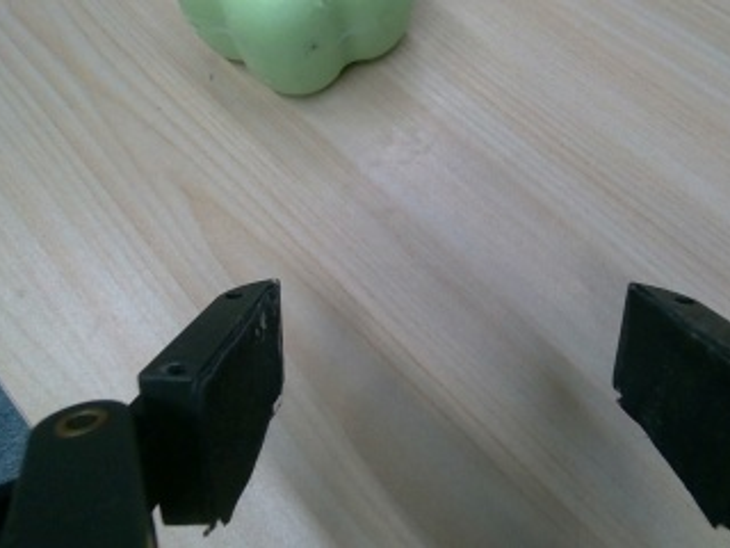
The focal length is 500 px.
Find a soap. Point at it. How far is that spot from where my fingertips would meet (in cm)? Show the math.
Where the fingertips would meet: pixel (439, 302), depth ≈ 11.2 cm
Soap: pixel (299, 35), depth ≈ 12.2 cm
Ahead = object depth − fingertip depth = 12.2 − 11.2 = 1.0 cm
Right of the fingertips ≈ -3.4 cm
Down from the fingertips ≈ -6.5 cm
Distance = √(ahead² + right² + down²) = √(1.0² + (-3.4)² + (-6.5)²) = 7.4 cm
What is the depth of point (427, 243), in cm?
13.4
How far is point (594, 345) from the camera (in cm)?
12.5
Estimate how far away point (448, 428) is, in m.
0.120
